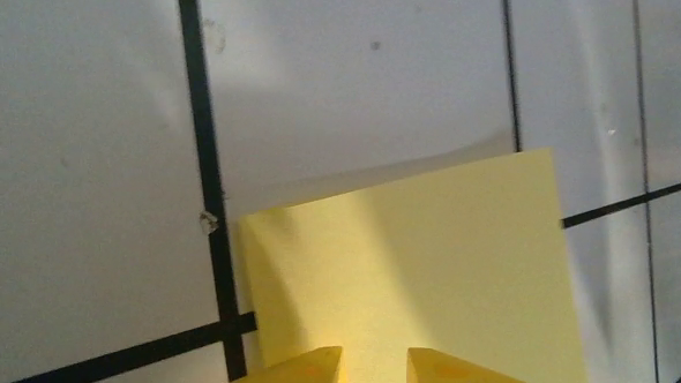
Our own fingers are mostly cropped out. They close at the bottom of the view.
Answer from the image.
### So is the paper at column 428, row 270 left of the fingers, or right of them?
Right.

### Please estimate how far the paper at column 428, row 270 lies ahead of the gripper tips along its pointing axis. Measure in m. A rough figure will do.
0.03 m.

